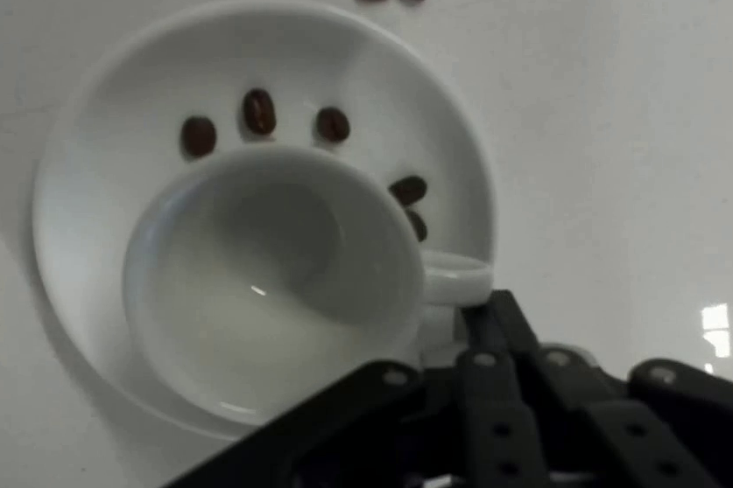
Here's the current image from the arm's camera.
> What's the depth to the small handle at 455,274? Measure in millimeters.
About 163 mm
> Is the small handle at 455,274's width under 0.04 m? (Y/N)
Y
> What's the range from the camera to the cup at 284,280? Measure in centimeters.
About 18.4 cm
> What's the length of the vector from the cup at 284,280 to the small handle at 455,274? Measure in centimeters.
About 5.1 cm
